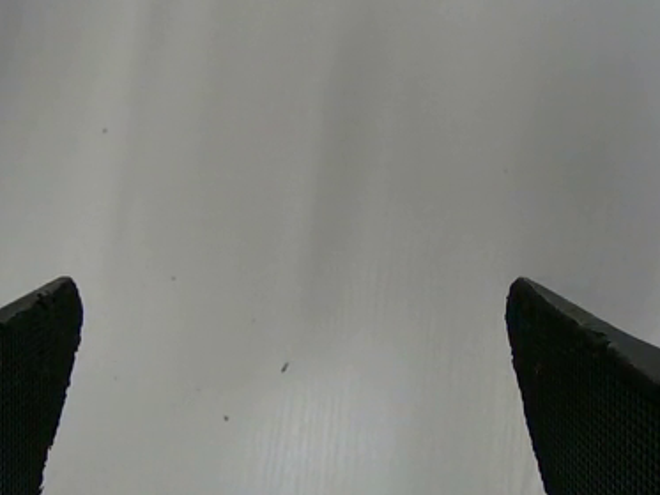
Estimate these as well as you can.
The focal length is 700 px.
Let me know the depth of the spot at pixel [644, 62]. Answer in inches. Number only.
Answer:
10.9
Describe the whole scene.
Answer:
A smooth, pale grey surface fills most of the view, with soft streaks of light and shade across it. A few tiny dark specks are scattered over it. Two black gripper fingers with a textured surface reach in from the lower left and lower right, with nothing between them.
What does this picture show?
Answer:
It shows a plain pale grey surface with a few small dark specks, seen between two black textured gripper fingers.
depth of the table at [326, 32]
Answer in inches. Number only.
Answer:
13.9
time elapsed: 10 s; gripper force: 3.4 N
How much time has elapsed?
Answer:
10 s have elapsed.
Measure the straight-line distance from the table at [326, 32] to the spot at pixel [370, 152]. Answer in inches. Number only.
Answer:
2.7
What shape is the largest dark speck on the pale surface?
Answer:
It is short and elongated, like a tiny slanted dash.
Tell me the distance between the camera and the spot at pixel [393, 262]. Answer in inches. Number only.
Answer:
13.0
